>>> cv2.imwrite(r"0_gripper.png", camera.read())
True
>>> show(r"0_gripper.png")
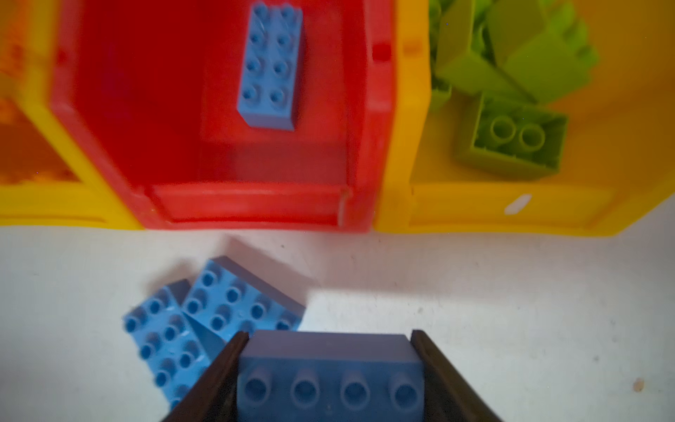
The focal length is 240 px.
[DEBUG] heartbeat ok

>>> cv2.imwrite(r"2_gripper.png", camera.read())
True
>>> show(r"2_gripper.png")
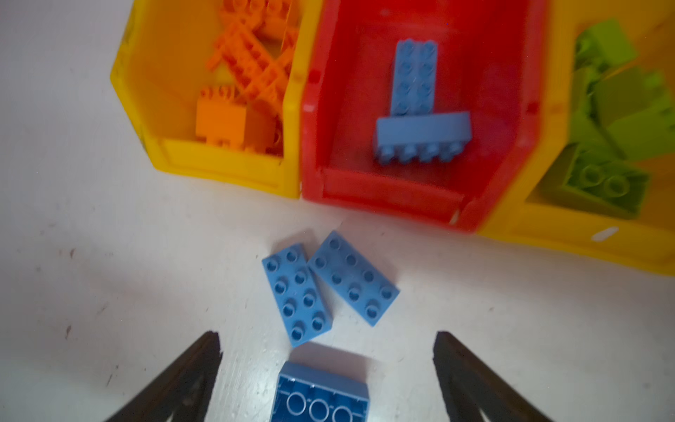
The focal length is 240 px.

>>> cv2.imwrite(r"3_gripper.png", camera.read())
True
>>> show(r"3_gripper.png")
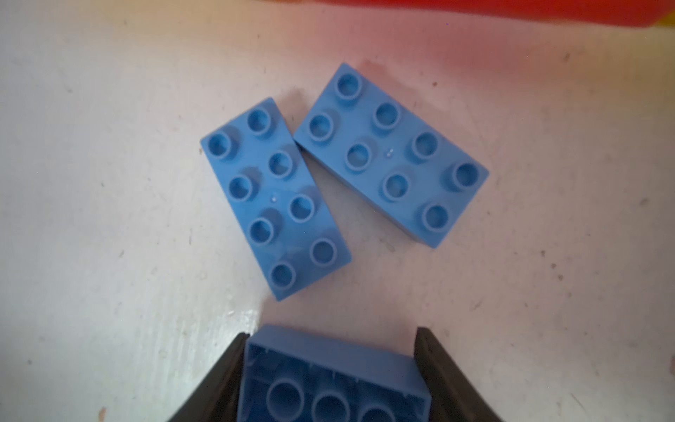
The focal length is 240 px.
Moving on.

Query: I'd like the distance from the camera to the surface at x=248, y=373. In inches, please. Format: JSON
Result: {"value_in": 3.2}
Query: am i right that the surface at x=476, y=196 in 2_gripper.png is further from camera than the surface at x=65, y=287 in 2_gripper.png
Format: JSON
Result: {"value": false}
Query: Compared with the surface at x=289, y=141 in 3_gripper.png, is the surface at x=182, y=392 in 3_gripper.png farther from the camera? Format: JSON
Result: {"value": true}
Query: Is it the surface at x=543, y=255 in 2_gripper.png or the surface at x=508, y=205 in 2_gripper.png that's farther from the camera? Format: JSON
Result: {"value": "surface at x=543, y=255 in 2_gripper.png"}
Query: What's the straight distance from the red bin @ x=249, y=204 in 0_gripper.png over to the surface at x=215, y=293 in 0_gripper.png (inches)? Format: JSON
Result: {"value_in": 2.1}
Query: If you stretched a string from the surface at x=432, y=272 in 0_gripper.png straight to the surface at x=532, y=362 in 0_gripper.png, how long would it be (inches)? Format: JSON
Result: {"value_in": 3.0}
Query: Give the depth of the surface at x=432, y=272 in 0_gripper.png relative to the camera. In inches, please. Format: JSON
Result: {"value_in": 5.9}
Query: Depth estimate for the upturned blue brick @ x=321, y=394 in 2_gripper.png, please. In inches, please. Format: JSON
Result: {"value_in": 6.7}
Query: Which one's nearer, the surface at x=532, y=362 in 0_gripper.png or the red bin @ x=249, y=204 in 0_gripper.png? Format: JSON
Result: {"value": "red bin @ x=249, y=204 in 0_gripper.png"}
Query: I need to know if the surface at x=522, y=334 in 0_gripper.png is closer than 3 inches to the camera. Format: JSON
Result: {"value": false}
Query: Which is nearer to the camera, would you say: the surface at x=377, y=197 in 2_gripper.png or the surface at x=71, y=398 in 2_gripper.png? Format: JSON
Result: {"value": "surface at x=377, y=197 in 2_gripper.png"}
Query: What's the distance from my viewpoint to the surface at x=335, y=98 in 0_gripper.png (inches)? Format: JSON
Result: {"value_in": 6.2}
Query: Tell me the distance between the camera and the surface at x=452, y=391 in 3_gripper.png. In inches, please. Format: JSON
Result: {"value_in": 2.6}
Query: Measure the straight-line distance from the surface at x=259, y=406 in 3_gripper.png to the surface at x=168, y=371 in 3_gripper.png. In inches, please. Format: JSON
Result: {"value_in": 2.2}
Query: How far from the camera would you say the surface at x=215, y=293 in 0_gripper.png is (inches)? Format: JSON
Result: {"value_in": 5.2}
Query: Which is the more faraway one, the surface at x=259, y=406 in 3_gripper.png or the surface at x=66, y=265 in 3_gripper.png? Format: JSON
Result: {"value": "surface at x=66, y=265 in 3_gripper.png"}
